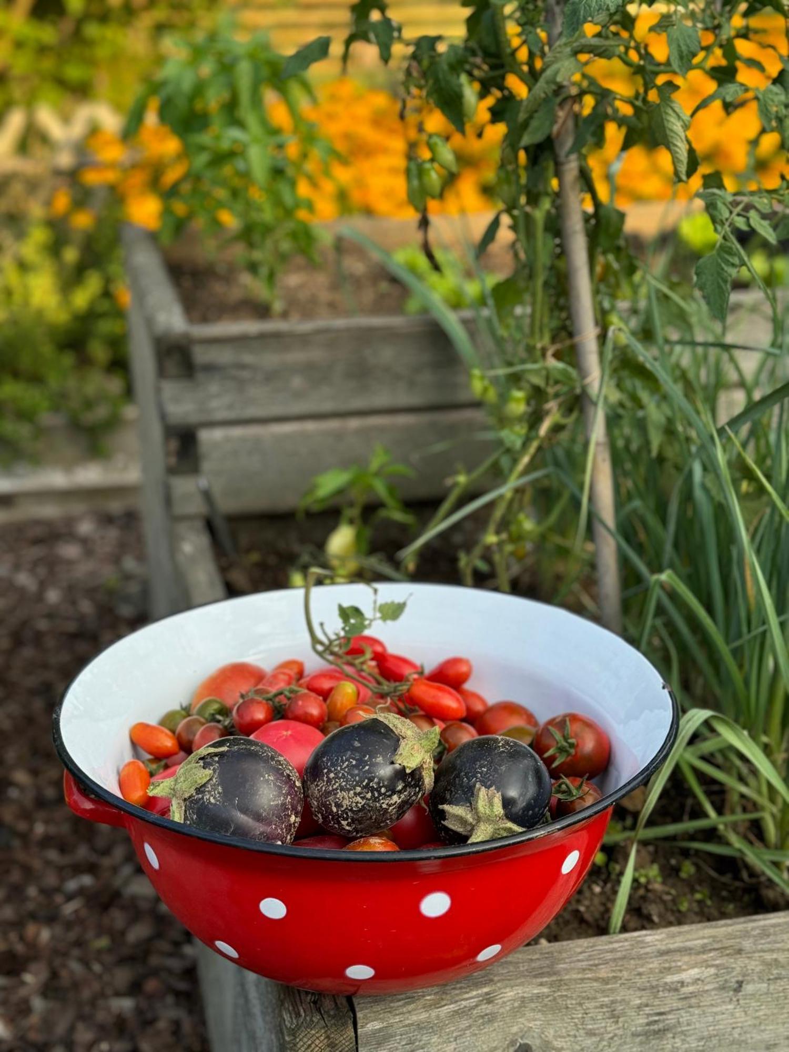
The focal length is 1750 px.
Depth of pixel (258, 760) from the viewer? 85.6 cm
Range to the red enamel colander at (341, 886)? 80.6 cm
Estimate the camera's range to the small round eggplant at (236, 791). 84.0 cm
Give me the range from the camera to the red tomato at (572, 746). 92.9 cm
